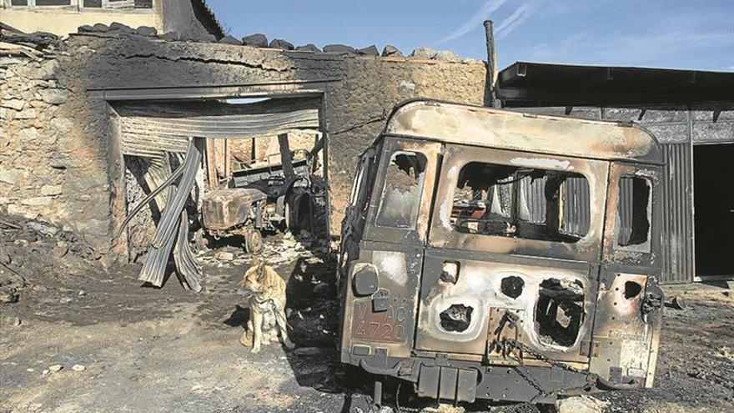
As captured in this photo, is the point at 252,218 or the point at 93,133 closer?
the point at 93,133

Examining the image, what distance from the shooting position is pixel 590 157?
3131mm

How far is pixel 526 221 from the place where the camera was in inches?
211

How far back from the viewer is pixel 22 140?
7.15 metres

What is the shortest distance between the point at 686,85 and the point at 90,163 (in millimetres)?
8538

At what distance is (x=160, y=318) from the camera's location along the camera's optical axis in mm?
5906

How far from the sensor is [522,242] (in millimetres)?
3217

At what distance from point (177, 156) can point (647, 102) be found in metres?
8.42

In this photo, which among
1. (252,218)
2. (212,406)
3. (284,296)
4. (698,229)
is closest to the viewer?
(212,406)

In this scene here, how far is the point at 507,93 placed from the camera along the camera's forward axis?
7723 millimetres

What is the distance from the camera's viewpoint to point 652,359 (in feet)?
10.5

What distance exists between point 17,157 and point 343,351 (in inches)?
251

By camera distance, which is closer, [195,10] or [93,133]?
[93,133]

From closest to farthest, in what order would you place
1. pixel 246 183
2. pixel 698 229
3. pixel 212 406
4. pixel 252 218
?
pixel 212 406 → pixel 252 218 → pixel 698 229 → pixel 246 183

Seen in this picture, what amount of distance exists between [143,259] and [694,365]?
7.57 metres

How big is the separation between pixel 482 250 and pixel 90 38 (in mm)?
6562

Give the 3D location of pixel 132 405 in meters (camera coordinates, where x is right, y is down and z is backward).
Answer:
(-1.79, 1.52, -3.90)

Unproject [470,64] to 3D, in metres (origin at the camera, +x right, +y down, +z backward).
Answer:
(1.56, -2.13, -7.66)

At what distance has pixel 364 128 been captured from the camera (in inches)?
301

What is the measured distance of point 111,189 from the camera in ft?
24.5

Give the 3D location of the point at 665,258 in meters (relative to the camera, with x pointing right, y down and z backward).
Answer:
(4.47, 0.78, -7.66)

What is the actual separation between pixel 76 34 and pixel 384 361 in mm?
6595

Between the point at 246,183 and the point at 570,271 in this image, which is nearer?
the point at 570,271
